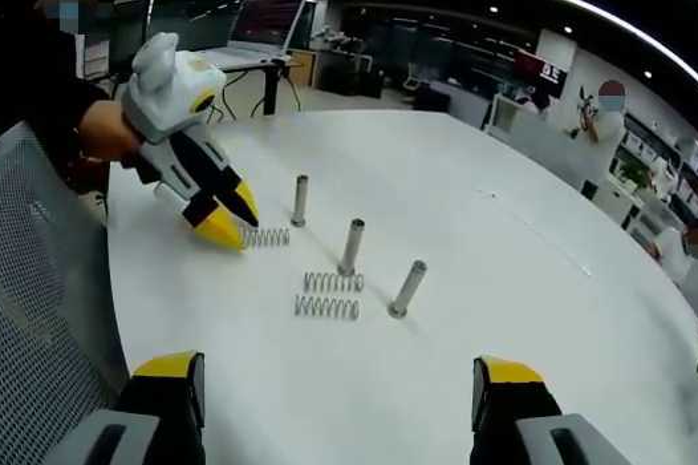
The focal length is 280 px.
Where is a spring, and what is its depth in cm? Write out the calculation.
Pixel: (309, 306)
Endpoints: (295, 305), (358, 310)
Size in pixels = sqrt((358 - 295)**2 + (310 - 305)**2) = 63 px
Real size ~ 5.4 cm
Distance from the camera = focal length * real size / size in pixels = 280 * 5.4 / 63 = 24.0 cm
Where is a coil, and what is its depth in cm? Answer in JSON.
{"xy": [256, 238], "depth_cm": 28.7}
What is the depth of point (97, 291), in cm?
20.5
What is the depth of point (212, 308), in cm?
21.3
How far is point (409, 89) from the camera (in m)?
4.430
